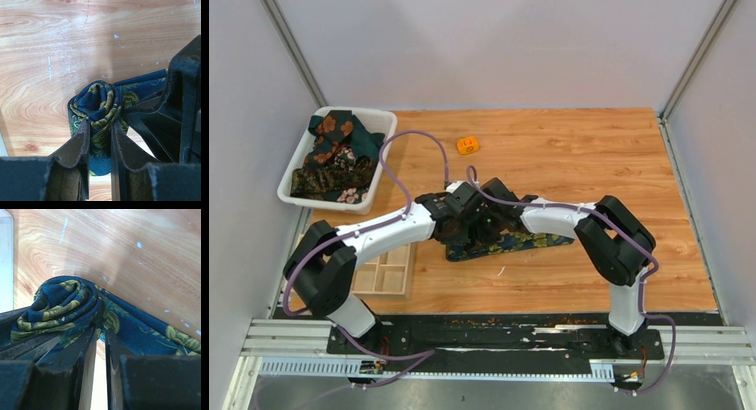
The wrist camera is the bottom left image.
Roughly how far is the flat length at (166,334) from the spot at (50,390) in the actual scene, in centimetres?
9.6 centimetres
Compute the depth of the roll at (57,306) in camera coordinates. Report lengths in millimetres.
122 millimetres
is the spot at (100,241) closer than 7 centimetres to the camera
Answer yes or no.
no
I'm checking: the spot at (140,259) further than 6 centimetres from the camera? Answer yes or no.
yes
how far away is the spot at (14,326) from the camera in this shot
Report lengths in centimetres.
11.0 centimetres
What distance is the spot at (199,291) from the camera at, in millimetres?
103 millimetres
